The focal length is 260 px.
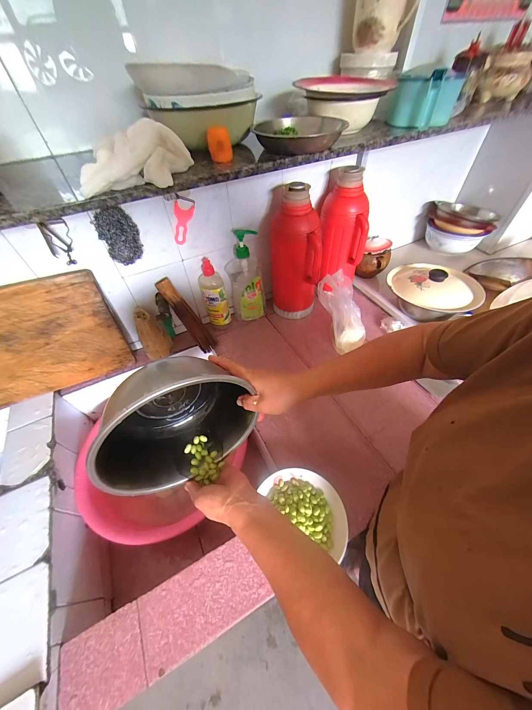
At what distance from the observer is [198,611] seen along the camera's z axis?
0.41 metres

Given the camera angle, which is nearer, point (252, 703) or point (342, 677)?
point (342, 677)

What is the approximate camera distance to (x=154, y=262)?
63.5 cm

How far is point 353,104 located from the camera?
1.504 ft

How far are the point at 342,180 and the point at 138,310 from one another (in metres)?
0.62

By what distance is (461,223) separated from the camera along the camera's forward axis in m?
0.87

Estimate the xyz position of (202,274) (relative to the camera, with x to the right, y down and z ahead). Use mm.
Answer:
(-172, -217, 693)

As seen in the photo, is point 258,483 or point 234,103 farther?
point 258,483

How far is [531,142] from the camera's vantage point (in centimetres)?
84.8

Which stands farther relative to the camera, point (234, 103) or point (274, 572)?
point (234, 103)

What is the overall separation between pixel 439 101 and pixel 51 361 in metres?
1.00

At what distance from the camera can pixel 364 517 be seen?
477mm

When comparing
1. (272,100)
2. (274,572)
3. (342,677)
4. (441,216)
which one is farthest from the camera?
(441,216)

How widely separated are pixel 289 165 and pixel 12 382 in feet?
2.52

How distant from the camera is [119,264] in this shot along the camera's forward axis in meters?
0.60

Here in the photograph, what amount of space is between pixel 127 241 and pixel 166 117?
233 millimetres

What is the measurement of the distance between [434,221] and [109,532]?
1.30 meters

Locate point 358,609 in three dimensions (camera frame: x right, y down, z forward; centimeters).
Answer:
(9.4, 25.8, 25.9)

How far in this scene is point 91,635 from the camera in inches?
15.70

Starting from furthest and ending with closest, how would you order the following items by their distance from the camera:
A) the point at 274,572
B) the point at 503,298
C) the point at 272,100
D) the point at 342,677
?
the point at 503,298 → the point at 272,100 → the point at 274,572 → the point at 342,677

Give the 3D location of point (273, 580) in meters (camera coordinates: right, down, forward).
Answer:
(0.009, 0.260, 0.295)

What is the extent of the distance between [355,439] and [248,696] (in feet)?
3.23

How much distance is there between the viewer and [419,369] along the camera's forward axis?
39.4 centimetres
